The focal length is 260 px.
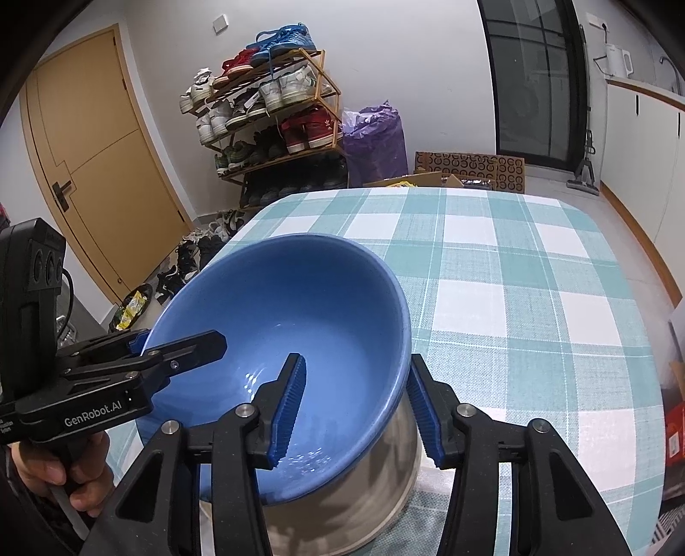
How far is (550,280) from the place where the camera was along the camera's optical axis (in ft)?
0.828

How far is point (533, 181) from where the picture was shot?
1320 millimetres

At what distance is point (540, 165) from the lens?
4.288 ft

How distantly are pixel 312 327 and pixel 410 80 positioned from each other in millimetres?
1105

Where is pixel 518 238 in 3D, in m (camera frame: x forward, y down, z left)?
(0.315, -0.082, -0.231)

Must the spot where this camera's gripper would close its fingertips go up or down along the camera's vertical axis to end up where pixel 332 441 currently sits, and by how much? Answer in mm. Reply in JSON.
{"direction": "down", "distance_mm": 51}

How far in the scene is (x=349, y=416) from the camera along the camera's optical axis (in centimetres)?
14.7

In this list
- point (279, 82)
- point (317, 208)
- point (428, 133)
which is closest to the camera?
point (317, 208)

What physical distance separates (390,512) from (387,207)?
1.407ft

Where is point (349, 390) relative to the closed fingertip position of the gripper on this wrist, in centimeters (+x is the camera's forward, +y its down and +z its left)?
(3.0, 2.3, 0.4)

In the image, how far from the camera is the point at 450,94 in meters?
0.779

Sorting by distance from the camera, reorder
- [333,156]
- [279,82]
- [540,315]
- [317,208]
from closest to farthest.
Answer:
[540,315], [317,208], [279,82], [333,156]

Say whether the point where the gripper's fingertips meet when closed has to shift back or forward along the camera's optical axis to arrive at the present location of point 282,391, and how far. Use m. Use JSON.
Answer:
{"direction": "back", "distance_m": 0.040}

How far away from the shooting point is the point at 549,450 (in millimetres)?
51

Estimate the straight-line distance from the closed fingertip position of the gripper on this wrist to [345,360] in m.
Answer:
0.045

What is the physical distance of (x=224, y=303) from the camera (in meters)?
0.187

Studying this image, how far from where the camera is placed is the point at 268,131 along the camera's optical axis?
3.239 feet

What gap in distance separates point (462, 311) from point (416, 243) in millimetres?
133

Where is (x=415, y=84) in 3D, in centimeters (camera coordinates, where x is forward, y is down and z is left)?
(79.0, -86.4, -24.5)

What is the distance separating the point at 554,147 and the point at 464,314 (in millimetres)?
1852

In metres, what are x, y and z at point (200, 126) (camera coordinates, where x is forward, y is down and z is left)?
(0.870, -0.789, 0.716)

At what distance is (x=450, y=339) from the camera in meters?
0.237

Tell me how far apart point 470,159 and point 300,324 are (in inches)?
42.54

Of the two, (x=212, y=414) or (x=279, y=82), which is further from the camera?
(x=279, y=82)

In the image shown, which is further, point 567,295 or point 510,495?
point 567,295

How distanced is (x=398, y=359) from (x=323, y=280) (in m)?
0.098
